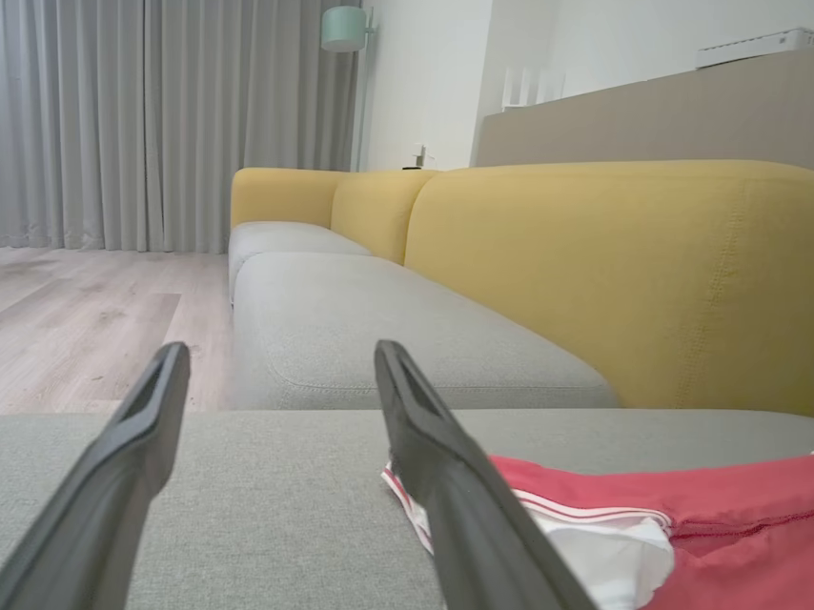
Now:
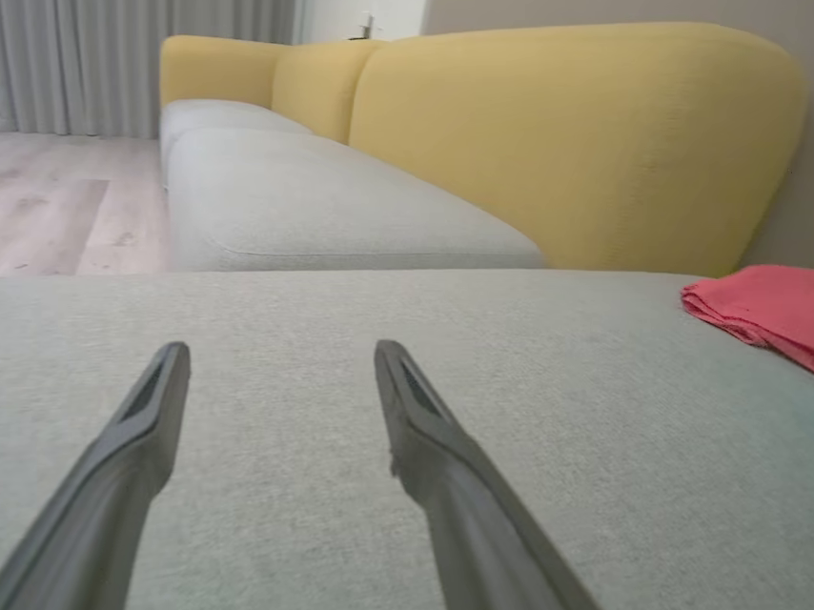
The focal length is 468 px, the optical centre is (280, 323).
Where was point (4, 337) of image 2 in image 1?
hidden
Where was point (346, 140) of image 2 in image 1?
[402, 261]
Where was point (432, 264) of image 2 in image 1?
[491, 397]
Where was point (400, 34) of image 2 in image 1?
[452, 165]
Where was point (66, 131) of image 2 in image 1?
[146, 248]
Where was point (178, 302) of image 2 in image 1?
[245, 451]
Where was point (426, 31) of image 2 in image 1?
[476, 162]
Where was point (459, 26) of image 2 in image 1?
[508, 155]
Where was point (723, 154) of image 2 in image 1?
[791, 286]
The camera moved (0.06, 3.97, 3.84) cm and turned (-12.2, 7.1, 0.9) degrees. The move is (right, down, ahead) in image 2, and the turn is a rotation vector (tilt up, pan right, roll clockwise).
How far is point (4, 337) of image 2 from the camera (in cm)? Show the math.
Same point in image 1: hidden, so can't triangulate
Depth ≈ 29.9 cm
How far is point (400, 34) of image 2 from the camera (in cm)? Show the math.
Same point in image 1: (452, 165)
Lens distortion: small
Without the rotation = (452, 165) rotated by (12.2, -7.1, -0.9) degrees = (399, 50)
Shift in y = 50 − 34 = 16 px
Pixels from centre = 50 − 323 = -273 px
Depth = (focal length × move down − pixels from centre × move ahead) ÷ shift = (468 × 3.97 − (-273) × 3.84) ÷ 16 = (1857.96 − (-1048.32)) ÷ 16 = 2906.28 ÷ 16 = 181.6 cm
